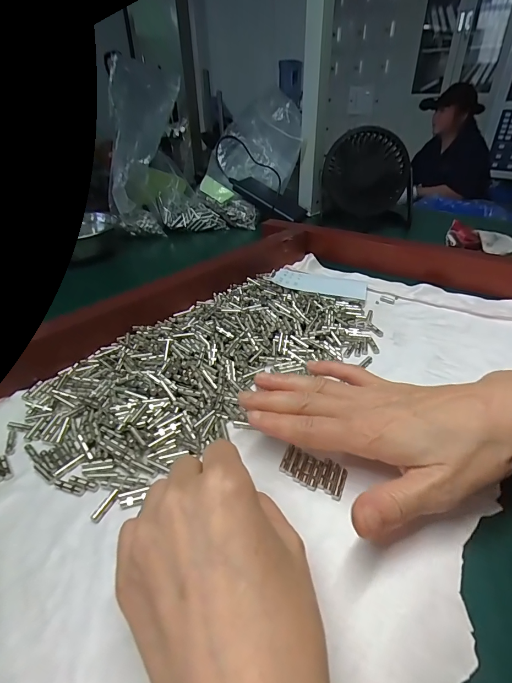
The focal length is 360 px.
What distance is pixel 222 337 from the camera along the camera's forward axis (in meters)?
0.330

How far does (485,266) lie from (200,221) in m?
0.426

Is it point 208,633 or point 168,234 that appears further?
point 168,234

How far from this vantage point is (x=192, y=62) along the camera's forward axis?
2.270ft

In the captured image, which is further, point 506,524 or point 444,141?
point 444,141

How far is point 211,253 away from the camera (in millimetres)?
626

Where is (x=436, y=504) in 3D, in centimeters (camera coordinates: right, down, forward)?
(8.6, 7.8, 17.2)

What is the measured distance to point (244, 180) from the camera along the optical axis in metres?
0.667

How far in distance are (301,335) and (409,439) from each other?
16.1cm

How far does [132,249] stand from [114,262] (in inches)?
1.41

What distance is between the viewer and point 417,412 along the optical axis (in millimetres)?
196

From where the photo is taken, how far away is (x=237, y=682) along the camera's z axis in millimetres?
102

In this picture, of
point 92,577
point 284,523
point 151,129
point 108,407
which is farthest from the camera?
point 151,129

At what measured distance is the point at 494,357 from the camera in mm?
302

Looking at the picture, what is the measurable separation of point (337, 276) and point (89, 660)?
0.401 metres

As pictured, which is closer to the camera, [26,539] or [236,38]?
[26,539]

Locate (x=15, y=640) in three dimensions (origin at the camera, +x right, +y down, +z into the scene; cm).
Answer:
(-10.8, 13.5, 16.3)

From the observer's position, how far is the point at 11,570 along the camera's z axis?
187mm

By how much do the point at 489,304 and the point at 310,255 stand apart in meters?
0.211

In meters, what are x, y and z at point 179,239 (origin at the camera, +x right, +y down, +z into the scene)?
(-0.130, -0.171, 0.610)

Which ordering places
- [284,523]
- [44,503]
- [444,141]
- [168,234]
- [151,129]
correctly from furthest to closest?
[444,141] > [168,234] > [151,129] > [44,503] > [284,523]

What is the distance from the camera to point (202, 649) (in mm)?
109

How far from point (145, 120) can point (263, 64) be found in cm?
25.3
